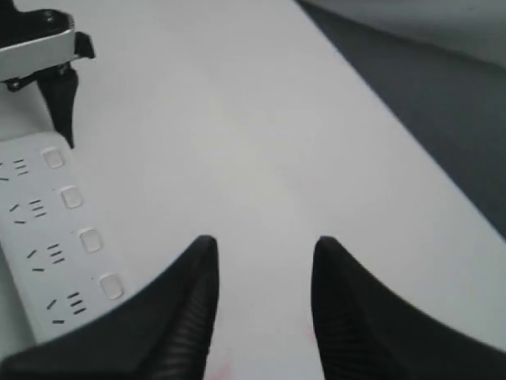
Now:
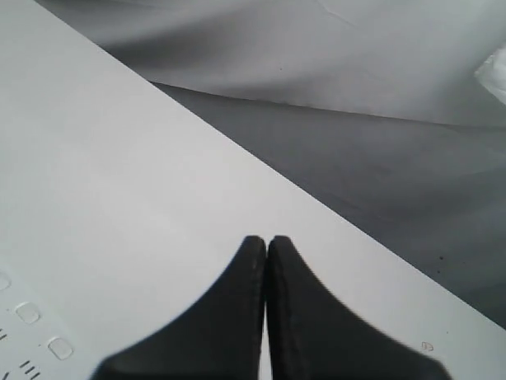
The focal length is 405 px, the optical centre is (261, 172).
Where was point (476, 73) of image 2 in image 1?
out of view
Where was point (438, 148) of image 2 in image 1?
out of view
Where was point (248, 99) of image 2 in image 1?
[414, 40]
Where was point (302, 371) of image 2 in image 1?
on the gripper
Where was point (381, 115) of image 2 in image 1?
out of view
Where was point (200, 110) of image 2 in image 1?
[352, 43]
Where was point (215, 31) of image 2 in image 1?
out of view
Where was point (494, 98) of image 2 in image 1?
out of view
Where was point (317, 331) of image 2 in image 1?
on the gripper
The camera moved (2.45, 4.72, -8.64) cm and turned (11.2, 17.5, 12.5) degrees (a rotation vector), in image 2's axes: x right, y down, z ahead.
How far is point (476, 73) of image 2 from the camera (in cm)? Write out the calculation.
In image 1: out of view, so can't triangulate
Estimated depth ≈ 64.4 cm
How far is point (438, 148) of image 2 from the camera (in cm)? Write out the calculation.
In image 1: out of view, so can't triangulate
Estimated depth ≈ 73.5 cm
